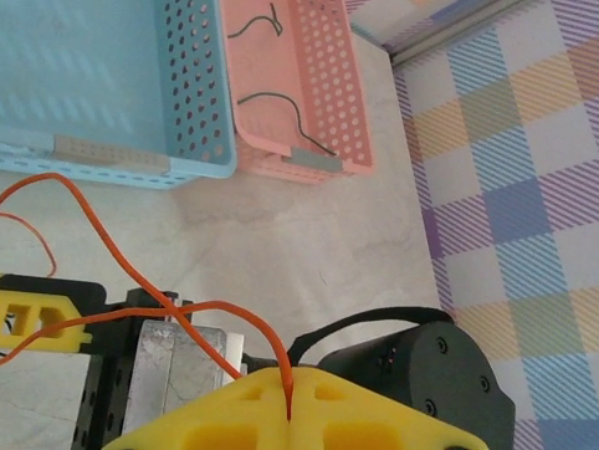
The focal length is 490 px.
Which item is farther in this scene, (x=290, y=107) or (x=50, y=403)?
(x=290, y=107)

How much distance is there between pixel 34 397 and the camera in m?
0.311

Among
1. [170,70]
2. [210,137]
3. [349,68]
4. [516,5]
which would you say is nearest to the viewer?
[210,137]

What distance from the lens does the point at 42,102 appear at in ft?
1.180

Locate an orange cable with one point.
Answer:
(100, 229)

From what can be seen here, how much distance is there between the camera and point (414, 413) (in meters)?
0.074

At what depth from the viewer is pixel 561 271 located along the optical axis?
72.2 cm

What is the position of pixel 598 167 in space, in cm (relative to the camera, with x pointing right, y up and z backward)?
(42.6, 8.3, -70.0)

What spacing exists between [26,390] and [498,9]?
82.3cm

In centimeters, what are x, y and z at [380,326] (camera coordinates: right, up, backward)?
(10.3, -12.8, -62.5)

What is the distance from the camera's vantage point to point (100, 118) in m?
0.393

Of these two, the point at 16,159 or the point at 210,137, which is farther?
the point at 210,137

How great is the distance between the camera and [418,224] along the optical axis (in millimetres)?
773

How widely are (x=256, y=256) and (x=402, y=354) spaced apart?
32.3 cm

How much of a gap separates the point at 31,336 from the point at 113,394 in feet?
0.131

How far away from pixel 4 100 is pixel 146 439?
0.352 m

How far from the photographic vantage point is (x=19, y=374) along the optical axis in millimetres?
308

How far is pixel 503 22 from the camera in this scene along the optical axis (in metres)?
0.799
